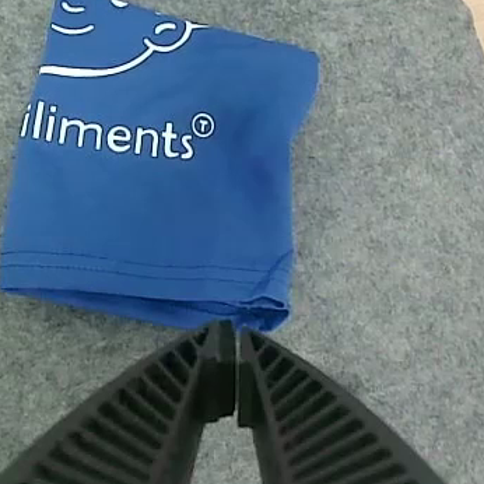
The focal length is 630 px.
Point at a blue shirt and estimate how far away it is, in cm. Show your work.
Position in the image: (154, 181)
Endpoints: (133, 317), (197, 22)
Size in pixels = √((197 − 133)² + (317 − 22)²) = 302 px
Real size ≈ 15.6 cm
Depth = focal length × real size / size in pixels = 630 × 15.6 / 302 = 32.5 cm
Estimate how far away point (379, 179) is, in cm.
37.8
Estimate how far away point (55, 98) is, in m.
0.299
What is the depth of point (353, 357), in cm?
34.4
